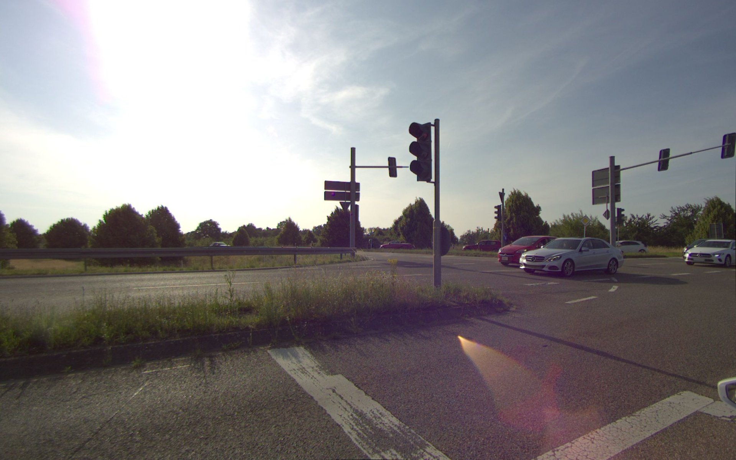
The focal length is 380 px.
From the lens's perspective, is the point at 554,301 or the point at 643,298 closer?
the point at 554,301

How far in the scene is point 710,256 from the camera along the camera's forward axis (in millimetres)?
20502

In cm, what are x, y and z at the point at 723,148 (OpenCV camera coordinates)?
(2101, -483, 2245)

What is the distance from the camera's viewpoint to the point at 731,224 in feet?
167

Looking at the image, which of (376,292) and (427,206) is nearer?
(376,292)

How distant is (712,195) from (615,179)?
3967 cm

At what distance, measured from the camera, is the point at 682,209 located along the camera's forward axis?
67823 mm

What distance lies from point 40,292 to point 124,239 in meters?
33.6

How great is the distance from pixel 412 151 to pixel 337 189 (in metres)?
18.6

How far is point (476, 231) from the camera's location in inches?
2833

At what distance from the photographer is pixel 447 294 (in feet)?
25.4

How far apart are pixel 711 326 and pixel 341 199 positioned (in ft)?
70.8

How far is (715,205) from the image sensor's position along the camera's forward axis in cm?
5382

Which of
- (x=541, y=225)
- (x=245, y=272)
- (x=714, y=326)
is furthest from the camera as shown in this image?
(x=541, y=225)

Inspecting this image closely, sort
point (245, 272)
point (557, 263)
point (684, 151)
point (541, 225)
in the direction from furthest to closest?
1. point (541, 225)
2. point (684, 151)
3. point (557, 263)
4. point (245, 272)

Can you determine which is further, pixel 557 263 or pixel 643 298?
pixel 557 263

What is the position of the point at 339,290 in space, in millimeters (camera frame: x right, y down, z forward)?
(-552, 966, 6590)

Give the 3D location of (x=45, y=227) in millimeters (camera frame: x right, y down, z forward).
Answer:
(-60144, -1039, 69872)

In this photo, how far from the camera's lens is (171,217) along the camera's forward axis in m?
55.4

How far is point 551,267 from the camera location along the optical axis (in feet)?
52.5

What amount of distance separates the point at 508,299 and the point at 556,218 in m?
69.7

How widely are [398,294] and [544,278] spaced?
24.8 ft

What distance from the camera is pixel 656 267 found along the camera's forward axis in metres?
17.2
